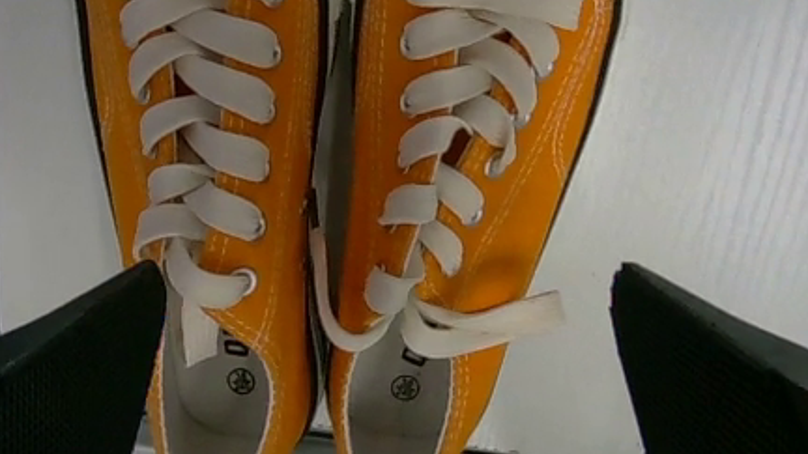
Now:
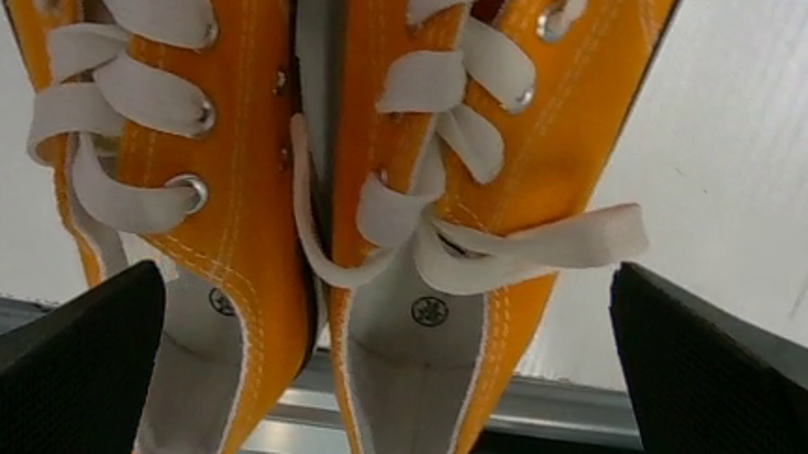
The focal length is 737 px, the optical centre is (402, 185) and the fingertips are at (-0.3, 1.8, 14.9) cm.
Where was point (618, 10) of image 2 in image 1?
[537, 158]
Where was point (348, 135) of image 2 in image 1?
[354, 243]
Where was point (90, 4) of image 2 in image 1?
[181, 151]
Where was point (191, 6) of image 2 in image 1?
[256, 153]
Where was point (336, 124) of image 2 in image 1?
[343, 238]
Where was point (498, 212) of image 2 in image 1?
[459, 298]
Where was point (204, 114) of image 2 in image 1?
[259, 226]
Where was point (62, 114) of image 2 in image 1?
[161, 225]
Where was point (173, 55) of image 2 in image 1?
[242, 185]
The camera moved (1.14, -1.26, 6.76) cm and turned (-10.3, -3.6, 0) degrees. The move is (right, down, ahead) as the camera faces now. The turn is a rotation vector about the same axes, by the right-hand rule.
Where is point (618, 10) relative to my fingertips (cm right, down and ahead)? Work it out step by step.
Same point in image 1: (537, 158)
Lens distortion: small
With the camera's turn undone = (537, 158) rotated by (10.3, 3.6, 0) degrees = (589, 22)
Disparity in x = 589 − 618 = -29 px
Pixels from centre = 589 − 402 = 187 px
Depth = (focal length × move right − pixels from centre × move ahead) ÷ disparity = (737 × 1.14 − 187 × 6.76) ÷ (-29) = (840.18 − 1264.12) ÷ (-29) = -423.94 ÷ (-29) = 14.6 cm
Right of the camera = (x − centre x) × depth ÷ focal length = (618 − 402) × 14.6 ÷ 737 = 4.3 cm
Down from the camera = (y − centre y) × depth ÷ focal length = (10 − 185) × 14.6 ÷ 737 = -3.5 cm
From the fingertips = (right, down, depth) − fingertips = (4.3, -3.5, 14.6) − (-0.3, 1.8, 14.9) = (4.6, -5.3, -0.3) cm
Between the fingers? no
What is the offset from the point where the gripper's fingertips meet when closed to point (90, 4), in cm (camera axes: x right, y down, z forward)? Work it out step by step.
Same point in image 1: (181, 151)
Lens distortion: small
With the camera's turn undone = (181, 151) rotated by (10.3, 3.6, 0) degrees = (226, 17)
Disparity in x = 226 − 90 = 136 px
Pixels from centre = 226 − 402 = -176 px
Depth = (focal length × move right − pixels from centre × move ahead) ÷ disparity = (737 × 1.14 − (-176) × 6.76) ÷ 136 = (840.18 − (-1189.76)) ÷ 136 = 2029.94 ÷ 136 = 14.9 cm
Right of the camera = (x − centre x) × depth ÷ focal length = (90 − 402) × 14.9 ÷ 737 = -6.3 cm
Down from the camera = (y − centre y) × depth ÷ focal length = (4 − 185) × 14.9 ÷ 737 = -3.7 cm
From the fingertips = (right, down, depth) − fingertips = (-6.3, -3.7, 14.9) − (-0.3, 1.8, 14.9) = (-6.0, -5.5, 0.0) cm
Between the fingers? no
